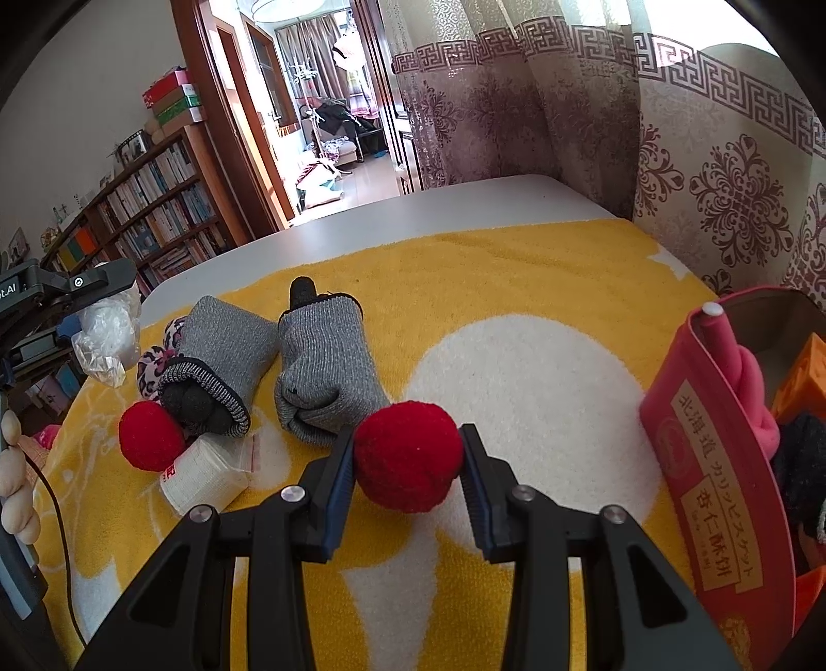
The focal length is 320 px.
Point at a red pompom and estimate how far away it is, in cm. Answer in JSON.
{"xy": [408, 452], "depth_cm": 9.8}
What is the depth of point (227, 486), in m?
0.132
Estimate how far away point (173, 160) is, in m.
1.009
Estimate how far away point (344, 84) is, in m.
2.986
